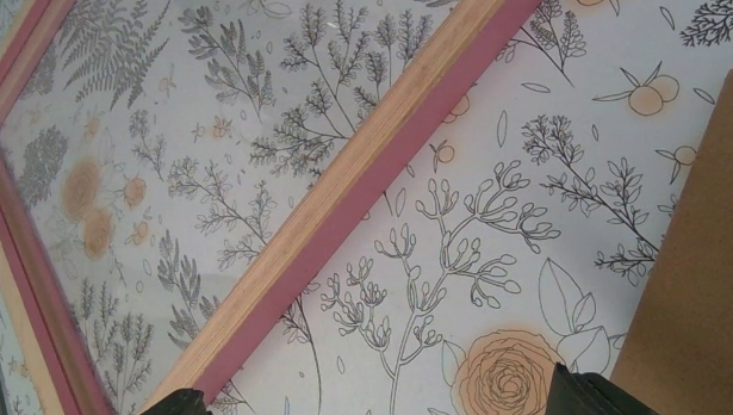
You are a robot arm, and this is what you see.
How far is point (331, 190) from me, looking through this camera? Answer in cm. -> 20.4 centimeters.
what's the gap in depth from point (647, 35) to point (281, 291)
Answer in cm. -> 4.1 centimeters.
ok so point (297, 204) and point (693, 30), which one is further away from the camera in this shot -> Point (297, 204).
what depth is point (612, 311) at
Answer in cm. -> 15.8 centimeters.
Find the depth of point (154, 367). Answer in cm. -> 25.7 centimeters.
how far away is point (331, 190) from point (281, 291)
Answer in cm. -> 4.8 centimeters.
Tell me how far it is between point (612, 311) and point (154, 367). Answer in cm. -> 21.6 centimeters.
